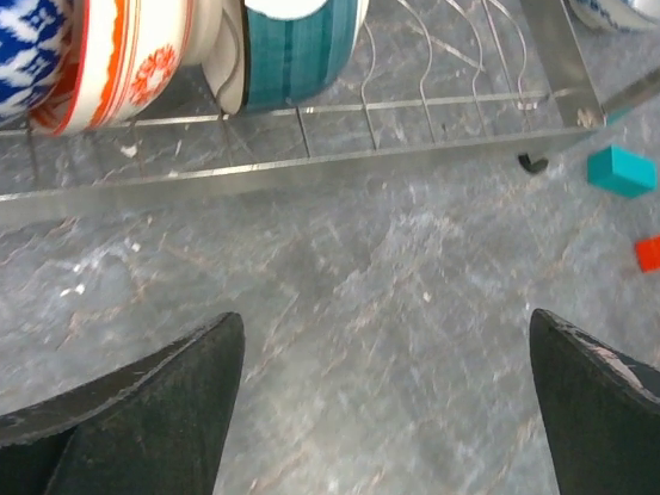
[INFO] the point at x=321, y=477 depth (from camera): 0.268 metres.
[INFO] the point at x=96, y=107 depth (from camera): 0.185 metres.
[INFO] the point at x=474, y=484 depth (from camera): 0.294 metres.
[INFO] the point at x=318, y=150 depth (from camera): 0.316 metres.
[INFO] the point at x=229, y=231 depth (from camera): 0.285 metres.
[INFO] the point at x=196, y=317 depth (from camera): 0.268 metres.
